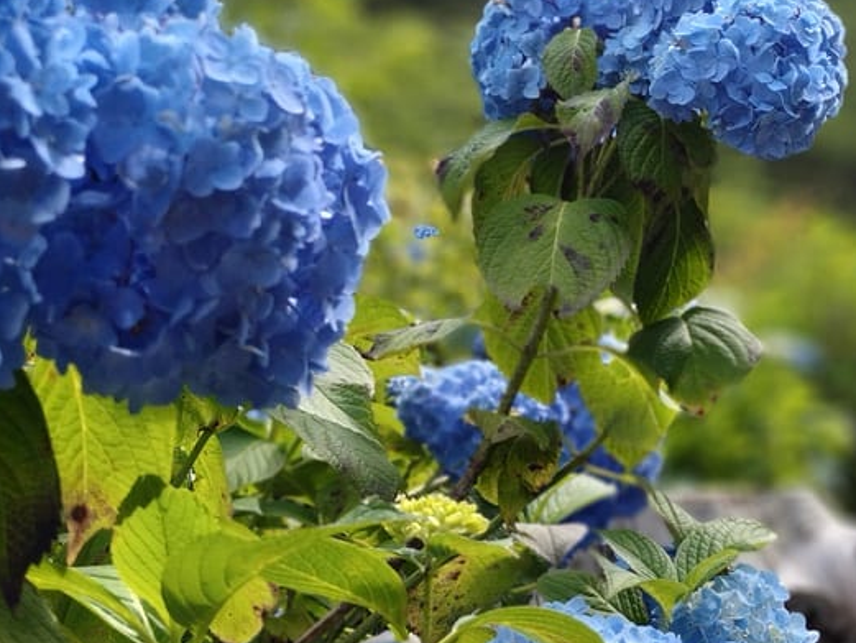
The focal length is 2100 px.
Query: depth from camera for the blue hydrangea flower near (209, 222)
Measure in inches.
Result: 25.3 in
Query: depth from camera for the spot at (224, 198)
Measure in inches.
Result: 25.3 in
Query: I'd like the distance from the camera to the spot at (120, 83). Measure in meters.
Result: 0.637 m
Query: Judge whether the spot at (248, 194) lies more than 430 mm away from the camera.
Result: Yes
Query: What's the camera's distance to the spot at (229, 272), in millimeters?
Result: 650 mm
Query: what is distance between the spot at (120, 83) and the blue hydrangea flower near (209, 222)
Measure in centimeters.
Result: 5.0 cm
